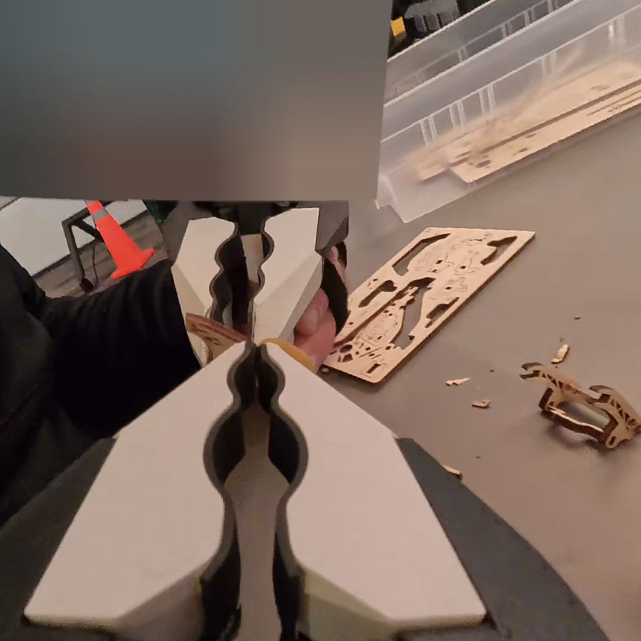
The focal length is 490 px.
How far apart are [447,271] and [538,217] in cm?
8.0

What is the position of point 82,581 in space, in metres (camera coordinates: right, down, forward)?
(-0.033, 0.036, 0.059)

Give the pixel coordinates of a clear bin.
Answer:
(588, 52)

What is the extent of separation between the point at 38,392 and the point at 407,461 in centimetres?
23.1

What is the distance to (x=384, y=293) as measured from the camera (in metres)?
0.375

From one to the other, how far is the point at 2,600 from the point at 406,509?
6.1cm

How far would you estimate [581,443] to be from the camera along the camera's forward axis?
0.705 feet

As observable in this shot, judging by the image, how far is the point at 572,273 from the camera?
0.316m

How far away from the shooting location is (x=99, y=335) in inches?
13.42

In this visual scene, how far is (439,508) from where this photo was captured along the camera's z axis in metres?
0.079

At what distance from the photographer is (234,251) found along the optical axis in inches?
9.16

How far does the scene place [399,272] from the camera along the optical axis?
403mm

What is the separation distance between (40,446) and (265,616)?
0.145 m

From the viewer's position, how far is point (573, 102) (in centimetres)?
44.7

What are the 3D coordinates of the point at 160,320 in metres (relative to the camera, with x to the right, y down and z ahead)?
(-0.113, 0.001, 0.332)

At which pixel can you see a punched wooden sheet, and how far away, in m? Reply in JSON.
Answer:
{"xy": [425, 302], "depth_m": 0.345}
